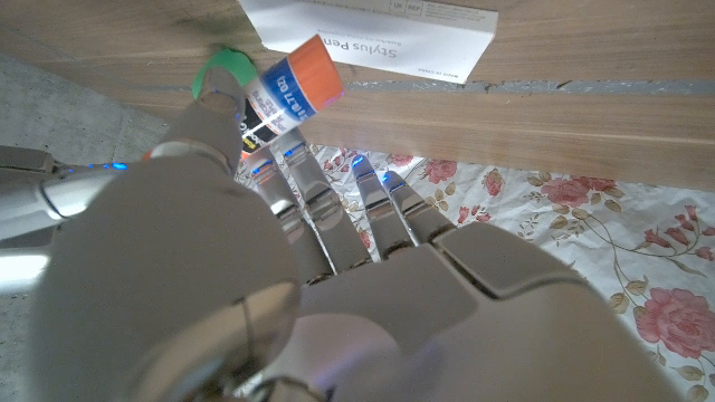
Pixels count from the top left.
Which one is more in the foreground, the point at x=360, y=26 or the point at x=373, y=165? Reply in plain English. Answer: The point at x=360, y=26, it seems.
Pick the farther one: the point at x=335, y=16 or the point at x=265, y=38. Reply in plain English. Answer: The point at x=265, y=38 lies farther out.
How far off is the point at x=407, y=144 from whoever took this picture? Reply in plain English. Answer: I'd say 0.466 metres.
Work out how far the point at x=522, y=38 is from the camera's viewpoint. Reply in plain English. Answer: About 0.181 metres.
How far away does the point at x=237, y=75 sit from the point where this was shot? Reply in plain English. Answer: 0.276 metres from the camera.
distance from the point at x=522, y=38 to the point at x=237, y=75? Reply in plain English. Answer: It comes to 0.268 metres.
